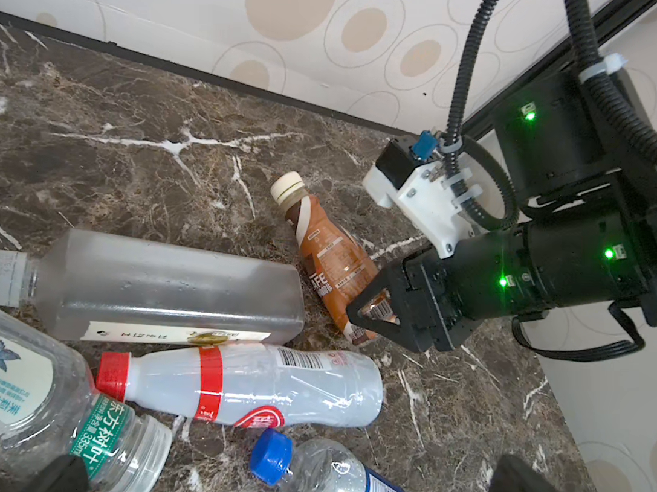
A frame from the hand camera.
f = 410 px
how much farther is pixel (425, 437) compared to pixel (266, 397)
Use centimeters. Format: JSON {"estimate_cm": 14.6}
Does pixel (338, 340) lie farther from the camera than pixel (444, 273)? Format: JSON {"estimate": true}
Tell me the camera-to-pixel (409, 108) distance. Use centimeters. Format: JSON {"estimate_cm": 67.6}
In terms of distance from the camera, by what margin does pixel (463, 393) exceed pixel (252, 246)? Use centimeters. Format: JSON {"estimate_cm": 9.5}
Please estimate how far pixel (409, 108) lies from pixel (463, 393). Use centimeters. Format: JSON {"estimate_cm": 41.5}
